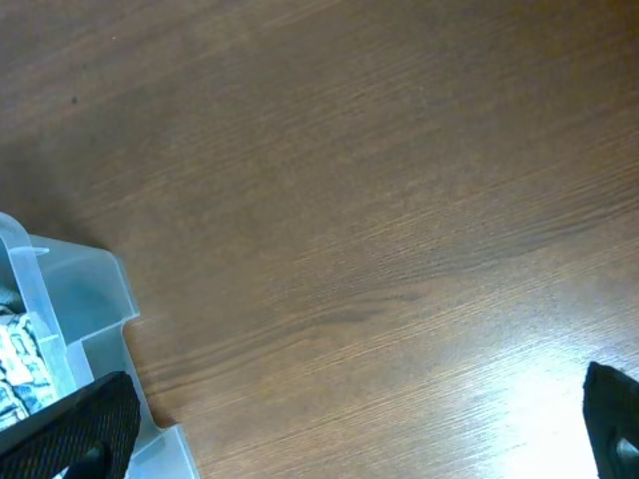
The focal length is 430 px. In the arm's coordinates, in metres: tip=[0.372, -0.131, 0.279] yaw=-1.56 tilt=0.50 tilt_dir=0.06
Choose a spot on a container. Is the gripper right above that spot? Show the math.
Container: at (69, 278)
Spot straight below the gripper: (351, 299)
Error right in the picture ≈ -0.194 m
Error up in the picture ≈ 0.019 m
Picture right, in the arm's axes = (cos(yaw), sin(yaw)) = (cos(-1.56), sin(-1.56)) = (0.011, -1.000)
Picture up, in the arm's axes = (-sin(yaw), cos(yaw)) = (1.000, 0.011)
Move = error right · picture right + error up · picture up = -0.194 · (0.011, -1.000) + 0.019 · (1.000, 0.011) = (0.017, 0.194) m
Goal = tip + move = (0.372, -0.131) + (0.017, 0.194) = (0.389, 0.063) m
Distance to move = √(0.017² + 0.194²) = 0.195 m
Lined up (within 0.02 m)? 0.195 ≥ 0.02, so no
